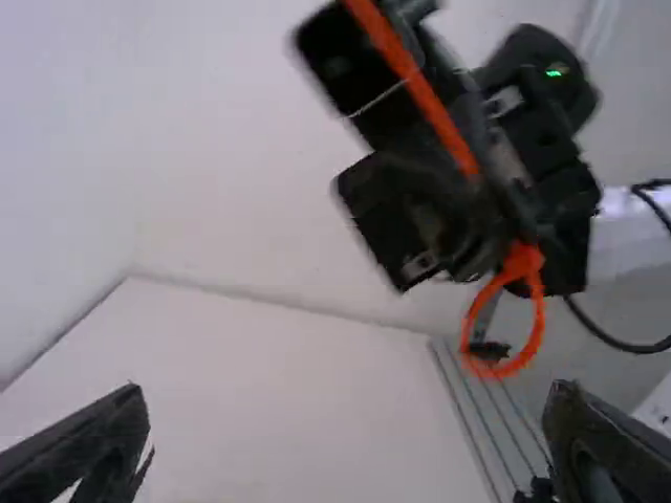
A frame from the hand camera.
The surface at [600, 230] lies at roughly 26.9 cm from the camera.
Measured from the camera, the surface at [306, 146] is 79.9 cm away.
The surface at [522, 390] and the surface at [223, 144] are 86.6 cm apart.
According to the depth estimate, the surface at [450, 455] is 61.7 cm from the camera.
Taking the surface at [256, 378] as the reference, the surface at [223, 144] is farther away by 11.3 cm.
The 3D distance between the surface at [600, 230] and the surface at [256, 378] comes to 56.5 cm.
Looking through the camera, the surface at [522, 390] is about 96.5 cm away.
